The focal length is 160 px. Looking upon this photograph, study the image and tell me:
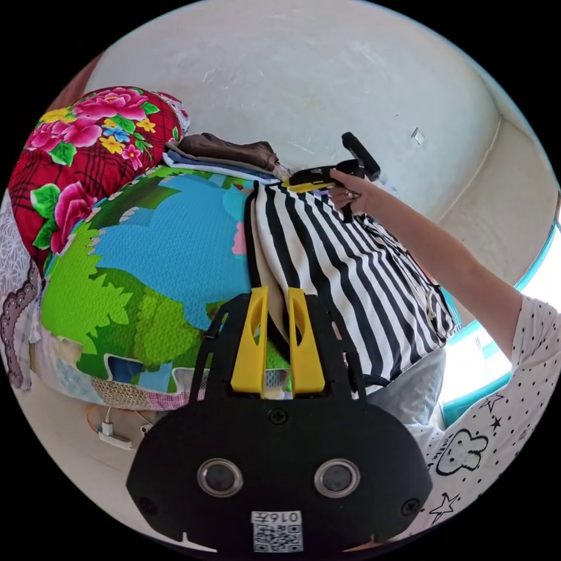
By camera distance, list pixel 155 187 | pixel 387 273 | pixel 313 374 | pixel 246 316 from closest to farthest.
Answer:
pixel 313 374 < pixel 246 316 < pixel 155 187 < pixel 387 273

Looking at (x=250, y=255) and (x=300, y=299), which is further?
(x=250, y=255)

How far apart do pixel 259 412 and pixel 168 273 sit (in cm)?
27.6

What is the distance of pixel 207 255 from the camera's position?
299 millimetres

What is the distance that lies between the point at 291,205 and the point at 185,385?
61.3cm

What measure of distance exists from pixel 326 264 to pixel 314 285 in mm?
105

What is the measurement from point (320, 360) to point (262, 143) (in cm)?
110.4

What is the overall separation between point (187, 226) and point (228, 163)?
18.16 inches

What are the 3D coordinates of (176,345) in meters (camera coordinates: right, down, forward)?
(-0.145, 0.080, 0.190)

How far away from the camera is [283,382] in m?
0.239

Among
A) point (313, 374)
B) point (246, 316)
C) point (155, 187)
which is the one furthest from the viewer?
point (155, 187)

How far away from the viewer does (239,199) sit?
492 mm

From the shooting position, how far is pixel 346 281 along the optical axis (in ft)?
1.378

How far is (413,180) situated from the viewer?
1158 millimetres

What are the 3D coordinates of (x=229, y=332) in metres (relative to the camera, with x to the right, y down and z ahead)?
(-0.028, 0.024, 0.083)

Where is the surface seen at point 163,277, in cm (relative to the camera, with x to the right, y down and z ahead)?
(-19.8, -1.7, 23.1)

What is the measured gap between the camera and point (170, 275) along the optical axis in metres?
0.240

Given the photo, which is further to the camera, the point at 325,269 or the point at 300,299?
the point at 325,269

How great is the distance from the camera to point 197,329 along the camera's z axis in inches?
8.52

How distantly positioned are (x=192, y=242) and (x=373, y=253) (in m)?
0.602

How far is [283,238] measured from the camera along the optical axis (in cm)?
41.8

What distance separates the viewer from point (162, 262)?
0.244 meters

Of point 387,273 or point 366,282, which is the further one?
point 387,273
